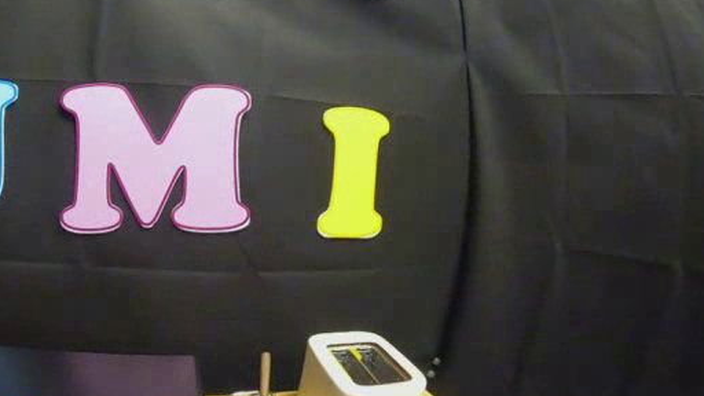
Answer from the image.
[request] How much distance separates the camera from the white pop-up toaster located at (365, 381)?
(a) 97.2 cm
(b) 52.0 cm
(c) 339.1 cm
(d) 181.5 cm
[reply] b
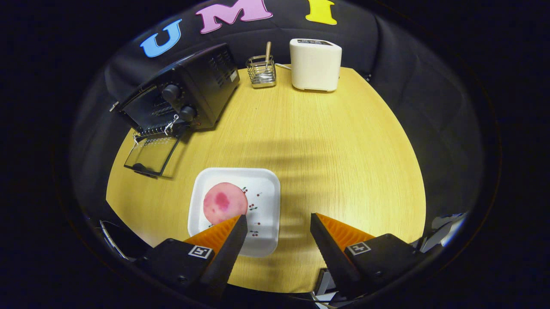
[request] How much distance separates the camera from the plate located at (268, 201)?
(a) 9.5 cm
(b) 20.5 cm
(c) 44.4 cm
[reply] b
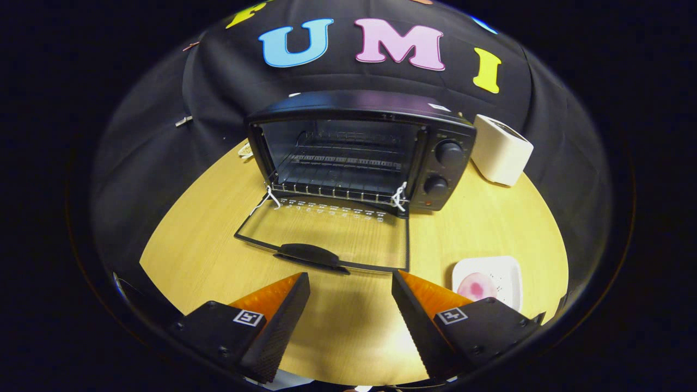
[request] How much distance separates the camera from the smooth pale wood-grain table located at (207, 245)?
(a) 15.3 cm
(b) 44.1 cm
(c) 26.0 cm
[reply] c
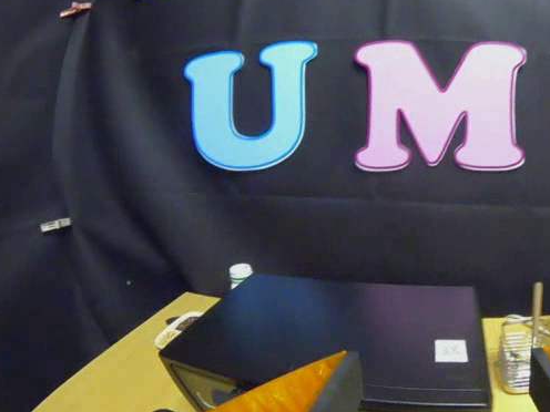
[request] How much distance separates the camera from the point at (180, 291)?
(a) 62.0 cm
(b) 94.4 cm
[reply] b
